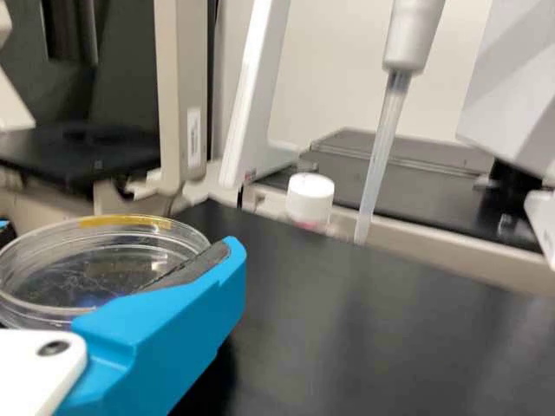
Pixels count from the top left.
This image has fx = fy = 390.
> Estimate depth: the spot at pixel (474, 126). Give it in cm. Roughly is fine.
Roughly 52 cm from the viewpoint.
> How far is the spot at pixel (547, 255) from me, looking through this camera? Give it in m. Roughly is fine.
0.28 m, roughly.
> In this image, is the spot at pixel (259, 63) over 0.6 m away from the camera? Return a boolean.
false
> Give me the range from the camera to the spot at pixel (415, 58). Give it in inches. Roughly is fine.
It's about 12 in away.
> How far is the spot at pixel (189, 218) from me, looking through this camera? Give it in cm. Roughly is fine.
It's about 33 cm away.
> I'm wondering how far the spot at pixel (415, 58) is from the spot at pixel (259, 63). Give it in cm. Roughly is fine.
The distance is about 14 cm.
